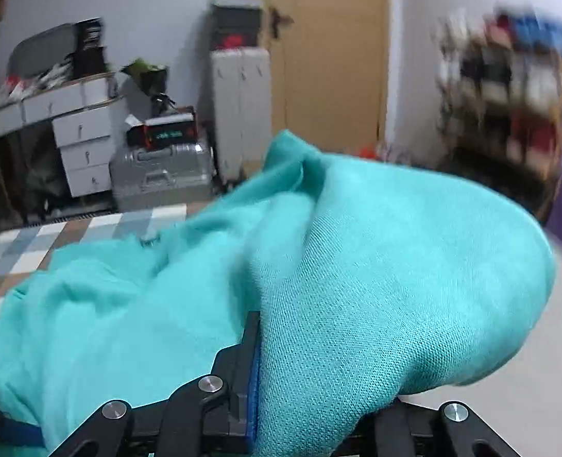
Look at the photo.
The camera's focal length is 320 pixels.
Question: Find the distance between the bench at (x=19, y=244) and the camera.
Answer: 0.44 m

Question: What's the camera depth reading for the silver suitcase at (x=161, y=177)?
Answer: 1.28 m

Question: How big is the depth gap between the wooden door at (x=326, y=38) and the surface at (x=51, y=178)?
Answer: 0.29 m

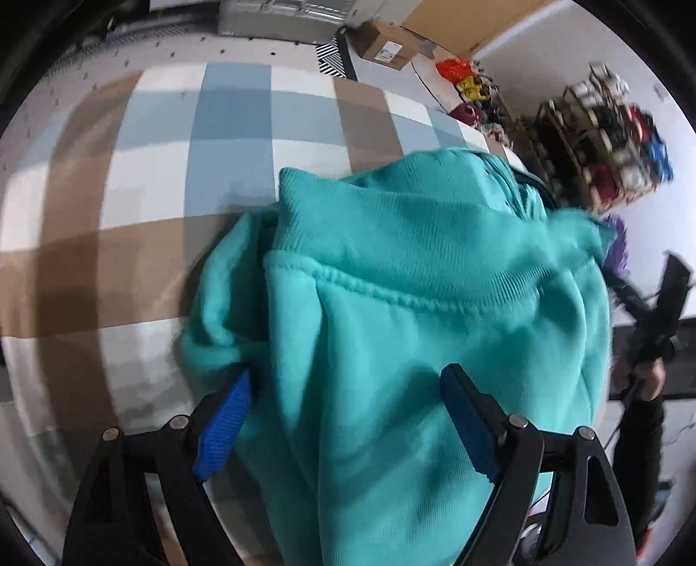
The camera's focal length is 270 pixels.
Question: Find the distance between the surface at (x=427, y=98) and the camera.
Answer: 0.87 m

Question: What's the camera depth reading for the surface at (x=473, y=119)?
Answer: 0.78 m

Question: How big is the depth gap between the surface at (x=547, y=144) and the surface at (x=300, y=239)?
Answer: 0.78 m

